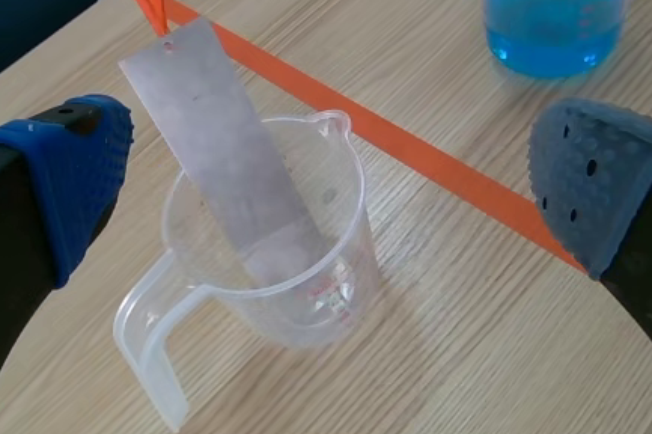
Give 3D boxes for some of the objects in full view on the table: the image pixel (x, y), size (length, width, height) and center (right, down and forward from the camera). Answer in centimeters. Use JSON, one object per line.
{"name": "clear plastic measuring cup", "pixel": [310, 290], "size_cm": [13.0, 8.4, 8.7], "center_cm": [-3.3, 2.4, 28.8]}

